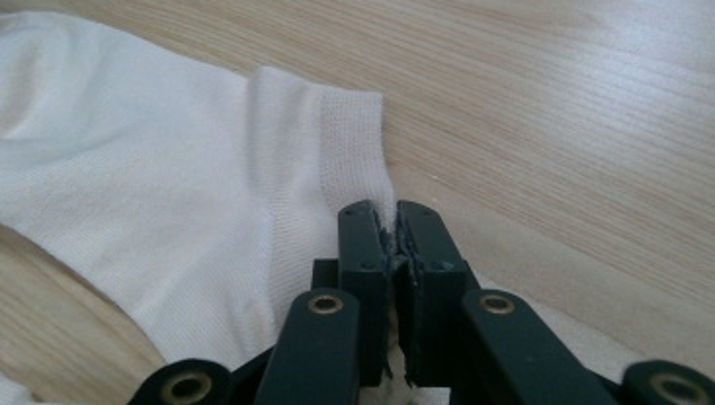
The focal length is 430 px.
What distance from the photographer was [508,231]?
11.9 centimetres

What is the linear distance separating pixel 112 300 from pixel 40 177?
0.036m

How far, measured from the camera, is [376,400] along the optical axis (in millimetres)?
96

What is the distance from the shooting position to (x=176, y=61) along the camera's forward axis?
0.144 meters

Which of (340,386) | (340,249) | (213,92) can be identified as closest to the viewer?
(340,386)

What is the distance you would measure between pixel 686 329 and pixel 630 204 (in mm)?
36

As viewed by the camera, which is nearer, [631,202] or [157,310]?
[157,310]

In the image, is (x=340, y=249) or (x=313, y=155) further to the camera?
(x=313, y=155)

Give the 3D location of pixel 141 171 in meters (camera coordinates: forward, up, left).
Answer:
(0.110, 0.008, 0.057)

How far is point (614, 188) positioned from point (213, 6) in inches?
6.09

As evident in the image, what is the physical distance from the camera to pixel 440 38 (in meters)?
0.156

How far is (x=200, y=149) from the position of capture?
0.384 ft

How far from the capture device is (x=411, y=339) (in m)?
0.078

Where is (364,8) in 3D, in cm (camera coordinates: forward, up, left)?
(16.4, 7.4, -0.2)

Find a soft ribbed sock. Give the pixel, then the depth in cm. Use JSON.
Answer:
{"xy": [182, 196], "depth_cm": 10.6}

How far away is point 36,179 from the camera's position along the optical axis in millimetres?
106

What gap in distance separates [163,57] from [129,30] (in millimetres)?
27

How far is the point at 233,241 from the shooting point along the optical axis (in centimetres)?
9.8
